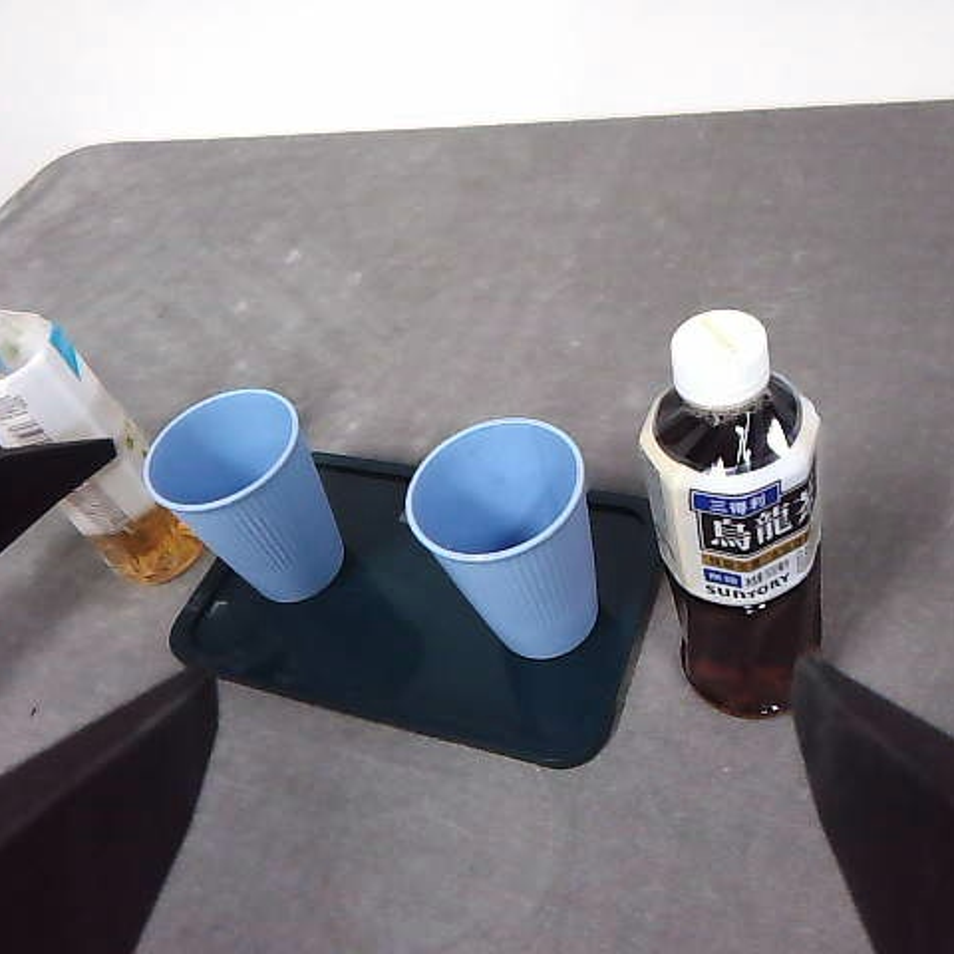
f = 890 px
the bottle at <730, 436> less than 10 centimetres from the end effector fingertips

nope

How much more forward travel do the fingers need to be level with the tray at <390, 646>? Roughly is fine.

31 centimetres

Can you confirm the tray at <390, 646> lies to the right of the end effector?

nope

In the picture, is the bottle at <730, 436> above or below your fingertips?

above

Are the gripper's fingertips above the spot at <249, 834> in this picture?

yep

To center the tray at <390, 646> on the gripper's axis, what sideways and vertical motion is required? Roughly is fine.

left: 6 centimetres and down: 19 centimetres

